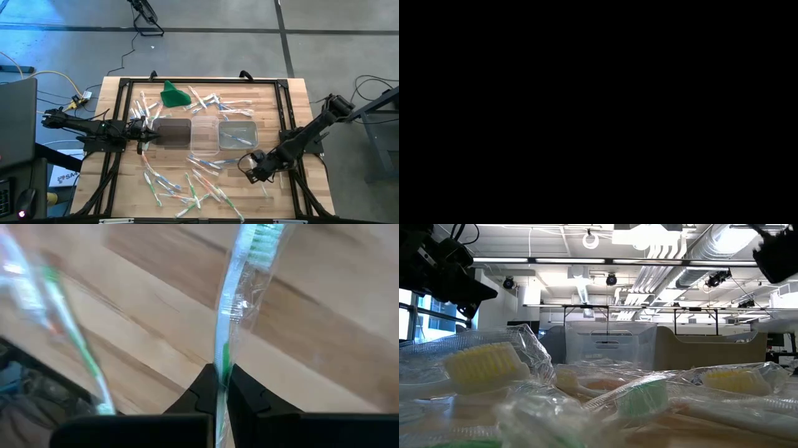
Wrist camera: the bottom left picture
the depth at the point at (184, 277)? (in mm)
About 152 mm.
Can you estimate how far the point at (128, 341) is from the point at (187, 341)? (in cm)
About 6.4 cm.
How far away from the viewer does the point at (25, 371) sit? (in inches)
About 10.6 in.
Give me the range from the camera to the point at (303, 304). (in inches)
About 5.3 in.
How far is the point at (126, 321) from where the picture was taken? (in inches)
About 7.4 in.
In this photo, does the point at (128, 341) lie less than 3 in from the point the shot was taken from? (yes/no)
No.
